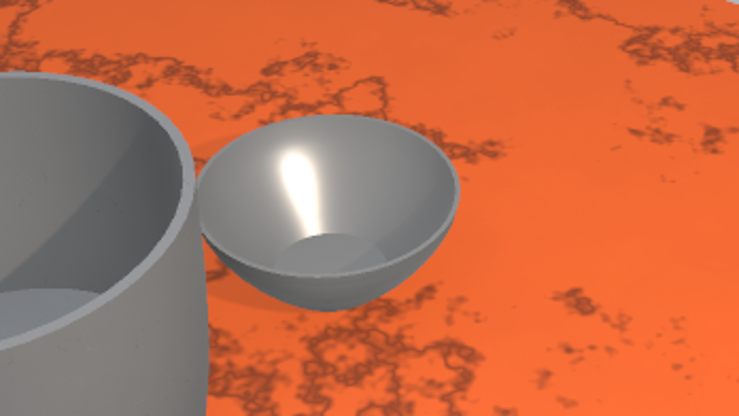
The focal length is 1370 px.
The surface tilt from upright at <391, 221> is 42°.
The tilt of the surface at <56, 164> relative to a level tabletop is 89°.
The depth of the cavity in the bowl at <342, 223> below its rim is 1.4 in.
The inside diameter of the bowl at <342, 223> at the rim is 3.6 in.
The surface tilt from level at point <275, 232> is 47°.
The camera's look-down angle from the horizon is 38°.
